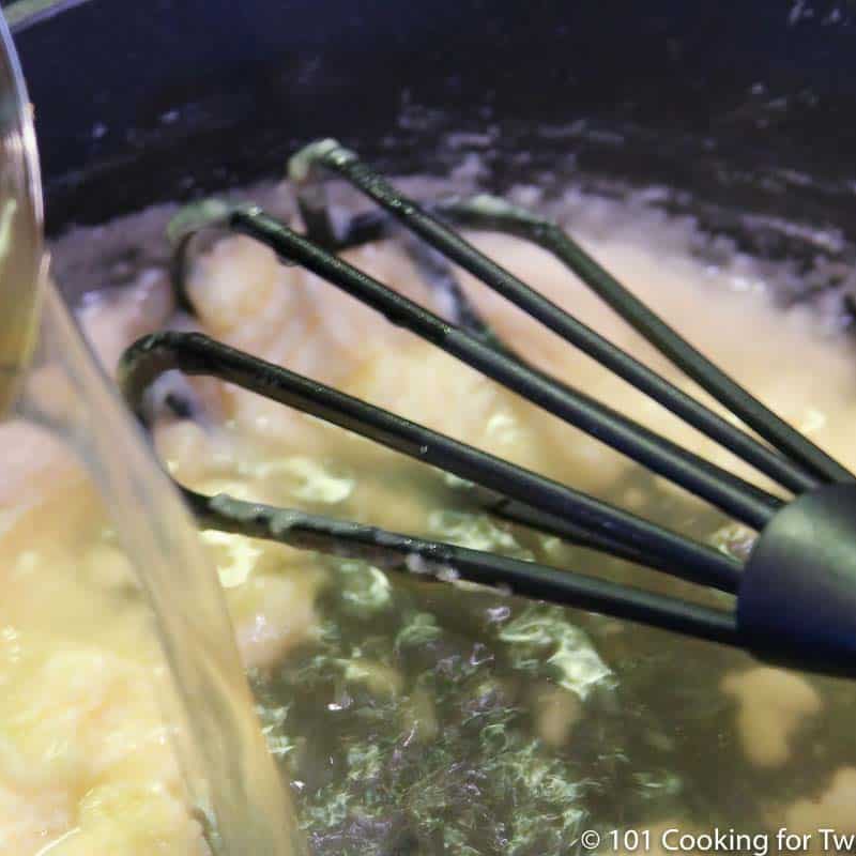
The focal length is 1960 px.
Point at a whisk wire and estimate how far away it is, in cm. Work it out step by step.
Pixel: (423, 449)
Edge pixels: (140, 341), (736, 572)
Span in the image = √((736 − 140)² + (572 − 341)²) = 639 px
True span ≈ 11.0 cm
Distance = focal length × true span ÷ span in the image = 1960 × 11.0 ÷ 639 = 33.7 cm
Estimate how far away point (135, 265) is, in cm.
42.8
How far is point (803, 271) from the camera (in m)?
0.423
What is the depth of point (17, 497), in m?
0.385
